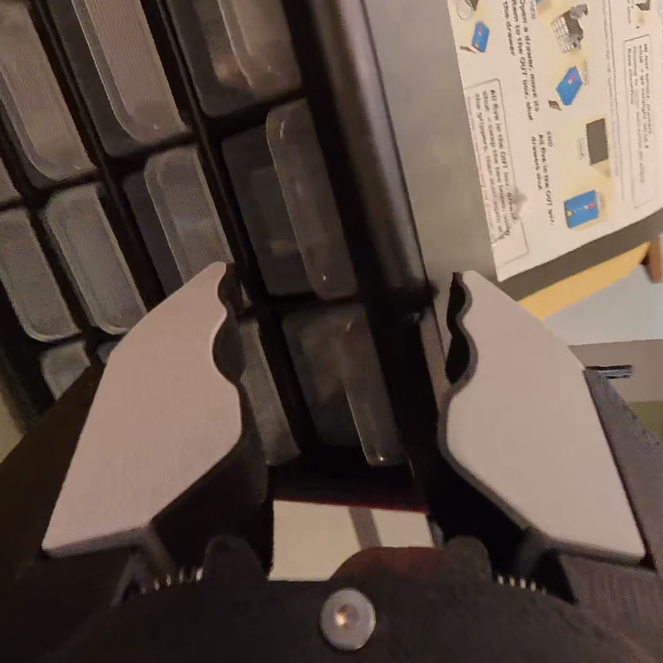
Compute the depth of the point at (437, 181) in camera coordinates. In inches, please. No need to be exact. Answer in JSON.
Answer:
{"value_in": 6}
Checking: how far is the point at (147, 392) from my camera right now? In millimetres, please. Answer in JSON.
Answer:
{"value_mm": 84}
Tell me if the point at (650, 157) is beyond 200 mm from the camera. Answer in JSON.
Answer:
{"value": true}
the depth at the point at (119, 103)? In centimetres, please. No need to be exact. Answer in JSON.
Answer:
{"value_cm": 13}
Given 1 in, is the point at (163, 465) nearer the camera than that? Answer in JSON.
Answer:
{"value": false}
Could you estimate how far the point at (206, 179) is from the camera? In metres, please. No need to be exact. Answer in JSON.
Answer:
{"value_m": 0.14}
